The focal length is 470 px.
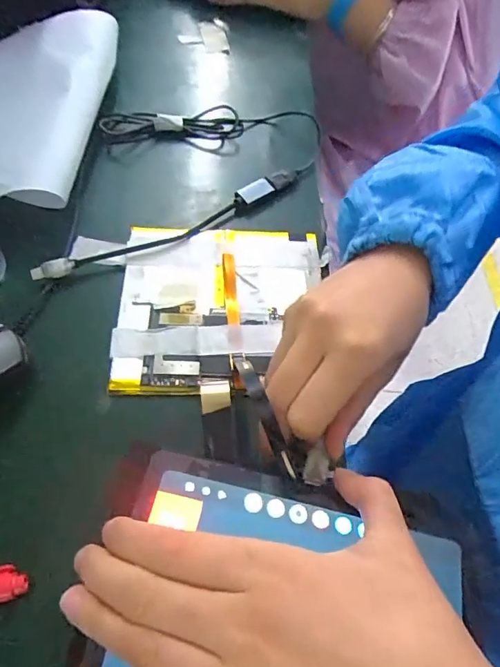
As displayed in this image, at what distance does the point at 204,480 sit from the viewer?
8.20 inches

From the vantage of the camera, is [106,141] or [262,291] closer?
[262,291]

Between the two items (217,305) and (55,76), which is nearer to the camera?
(217,305)

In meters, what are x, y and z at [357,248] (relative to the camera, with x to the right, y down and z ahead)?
(0.059, -0.047, 0.257)

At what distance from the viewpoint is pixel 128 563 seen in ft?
0.564

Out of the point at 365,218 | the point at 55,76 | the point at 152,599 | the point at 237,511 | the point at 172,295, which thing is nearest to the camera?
the point at 152,599

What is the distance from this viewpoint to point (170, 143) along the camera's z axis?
1.265 feet

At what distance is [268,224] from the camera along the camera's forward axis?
0.335 metres

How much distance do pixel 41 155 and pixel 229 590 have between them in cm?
30.2

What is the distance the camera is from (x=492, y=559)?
0.685ft

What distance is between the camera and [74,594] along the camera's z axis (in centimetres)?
17.7

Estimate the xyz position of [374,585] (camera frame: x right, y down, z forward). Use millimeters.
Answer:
(43, 87, 160)

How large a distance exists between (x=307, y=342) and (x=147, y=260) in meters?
0.142

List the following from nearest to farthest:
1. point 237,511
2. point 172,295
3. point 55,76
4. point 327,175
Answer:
point 237,511
point 172,295
point 55,76
point 327,175

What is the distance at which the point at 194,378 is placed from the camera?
0.261 metres

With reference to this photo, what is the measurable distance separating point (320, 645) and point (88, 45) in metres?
0.424

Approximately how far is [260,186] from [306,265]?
0.077m

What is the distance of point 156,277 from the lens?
300 mm

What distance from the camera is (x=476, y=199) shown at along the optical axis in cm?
25.3

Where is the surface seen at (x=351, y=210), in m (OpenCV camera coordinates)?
(0.062, -0.075, 0.284)

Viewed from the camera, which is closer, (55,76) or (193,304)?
(193,304)

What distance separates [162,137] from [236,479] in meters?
0.293

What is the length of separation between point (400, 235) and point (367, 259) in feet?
0.070
